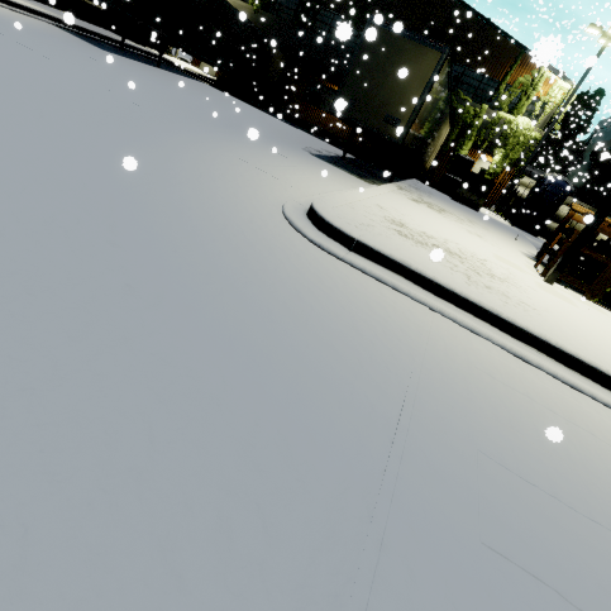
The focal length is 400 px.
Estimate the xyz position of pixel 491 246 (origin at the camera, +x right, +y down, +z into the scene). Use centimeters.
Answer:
(471, -152, 1052)

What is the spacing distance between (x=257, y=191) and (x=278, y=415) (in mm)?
5025

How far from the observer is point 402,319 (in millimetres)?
4496

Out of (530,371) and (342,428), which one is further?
(530,371)

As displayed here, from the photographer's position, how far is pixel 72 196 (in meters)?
3.72

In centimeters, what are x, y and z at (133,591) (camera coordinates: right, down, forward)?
(-60, 99, 137)

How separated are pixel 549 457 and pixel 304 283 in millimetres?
2598

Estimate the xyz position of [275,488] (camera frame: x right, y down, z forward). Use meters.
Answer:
(-0.15, 0.89, 1.97)

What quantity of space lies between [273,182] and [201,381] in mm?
6088

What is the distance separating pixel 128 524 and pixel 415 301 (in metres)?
4.29

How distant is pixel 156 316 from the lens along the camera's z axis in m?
2.70

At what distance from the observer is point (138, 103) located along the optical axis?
9096 mm

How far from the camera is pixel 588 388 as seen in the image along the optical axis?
483 centimetres

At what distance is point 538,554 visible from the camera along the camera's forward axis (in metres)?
2.32

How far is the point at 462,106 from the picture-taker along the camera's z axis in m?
25.0

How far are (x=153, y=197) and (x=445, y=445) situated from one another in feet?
12.6

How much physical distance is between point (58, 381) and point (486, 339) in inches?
181

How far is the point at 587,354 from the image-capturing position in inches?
206

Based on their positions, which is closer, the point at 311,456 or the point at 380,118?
the point at 311,456

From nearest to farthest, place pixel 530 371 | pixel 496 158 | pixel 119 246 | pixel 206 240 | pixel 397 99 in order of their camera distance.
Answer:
1. pixel 119 246
2. pixel 206 240
3. pixel 530 371
4. pixel 397 99
5. pixel 496 158

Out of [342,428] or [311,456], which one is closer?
[311,456]

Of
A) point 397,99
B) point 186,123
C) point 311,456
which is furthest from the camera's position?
point 397,99

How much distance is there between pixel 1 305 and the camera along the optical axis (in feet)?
7.26
